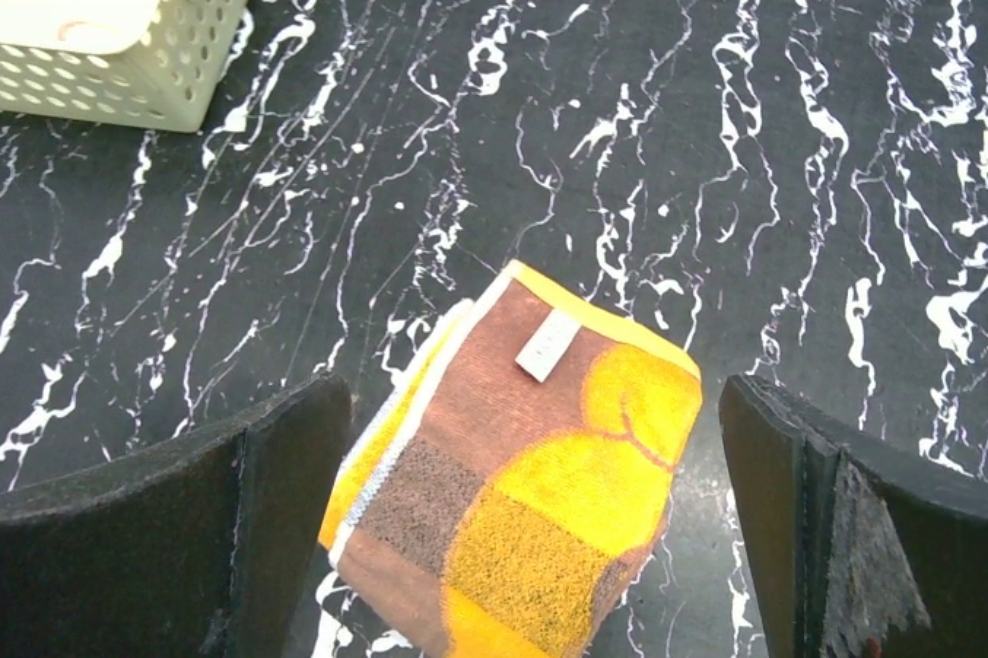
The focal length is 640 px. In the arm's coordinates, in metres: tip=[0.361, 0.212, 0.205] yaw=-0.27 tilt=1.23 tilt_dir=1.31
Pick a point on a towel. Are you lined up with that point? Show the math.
Towel: pixel (496, 515)
Spot straight below the gripper: (553, 464)
Gap right in the picture: about -0.025 m
Gap up in the picture: about -0.022 m
Picture right, in the arm's axes = (cos(yaw), sin(yaw)) = (cos(-0.27), sin(-0.27)) = (0.964, -0.267)
Picture up, in the arm's axes = (-sin(yaw), cos(yaw)) = (0.267, 0.964)
Move = gap right * picture right + gap up * picture up = -0.025 * (0.964, -0.267) + (-0.022) * (0.267, 0.964) = (-0.030, -0.015) m
New position = tip + move = (0.361, 0.212) + (-0.030, -0.015) = (0.331, 0.197) m
Distance to move = sqrt((-0.030)^2 + (-0.015)^2) = 0.034 m
Lined up (within 0.02 m)? 0.034 >= 0.02, so no
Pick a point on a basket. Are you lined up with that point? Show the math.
Basket: pixel (114, 9)
Spot straight below the gripper: (553, 464)
Gap right in the picture: about -0.285 m
Gap up in the picture: about 0.296 m
Picture right, in the arm's axes = (cos(yaw), sin(yaw)) = (cos(-0.27), sin(-0.27)) = (0.964, -0.267)
Picture up, in the arm's axes = (-sin(yaw), cos(yaw)) = (0.267, 0.964)
Move = gap right * picture right + gap up * picture up = -0.285 * (0.964, -0.267) + 0.296 * (0.267, 0.964) = (-0.196, 0.361) m
New position = tip + move = (0.361, 0.212) + (-0.196, 0.361) = (0.165, 0.573) m
Distance to move = sqrt((-0.196)^2 + 0.361^2) = 0.411 m
Lined up (within 0.02 m)? 0.411 >= 0.02, so no
